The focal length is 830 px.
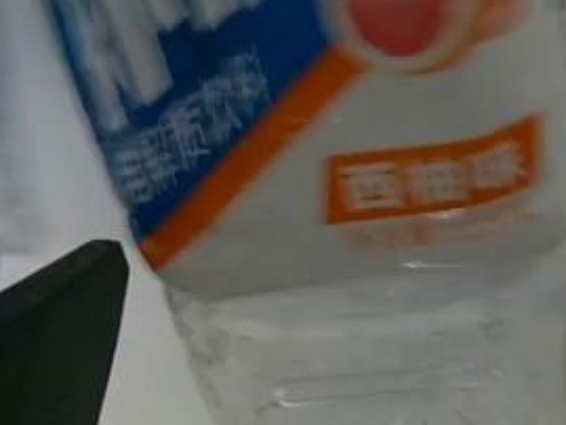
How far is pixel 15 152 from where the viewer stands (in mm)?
200

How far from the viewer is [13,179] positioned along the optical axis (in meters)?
0.207

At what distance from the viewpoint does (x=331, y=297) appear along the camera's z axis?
0.122 meters

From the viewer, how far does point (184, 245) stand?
0.117 metres

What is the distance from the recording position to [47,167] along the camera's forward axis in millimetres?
201

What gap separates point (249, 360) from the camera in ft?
0.432

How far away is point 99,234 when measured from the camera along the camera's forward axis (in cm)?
21.2

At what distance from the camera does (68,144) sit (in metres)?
0.193

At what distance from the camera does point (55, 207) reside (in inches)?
8.25

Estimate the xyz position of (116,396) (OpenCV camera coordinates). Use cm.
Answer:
(-4.9, 5.5, 26.0)

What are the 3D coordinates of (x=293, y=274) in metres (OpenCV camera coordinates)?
(0.002, 0.009, 0.119)
